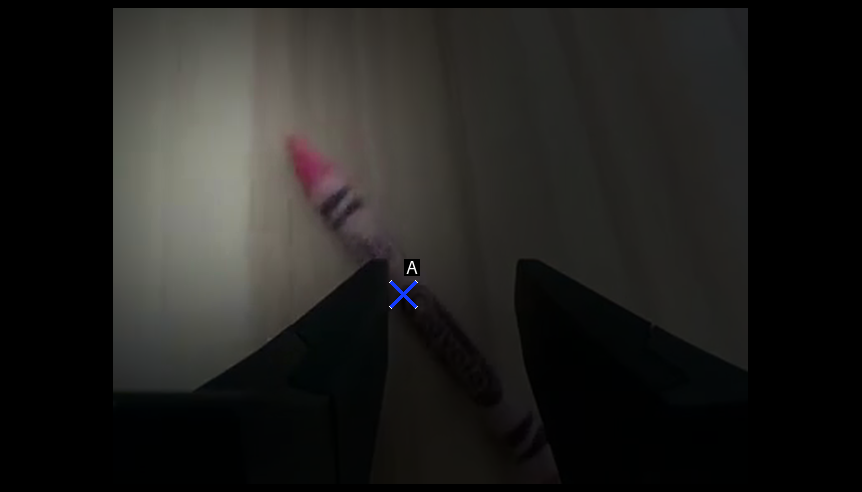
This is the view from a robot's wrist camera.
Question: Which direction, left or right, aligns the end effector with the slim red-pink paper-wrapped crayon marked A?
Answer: left

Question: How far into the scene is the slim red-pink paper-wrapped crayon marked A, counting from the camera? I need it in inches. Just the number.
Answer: 5

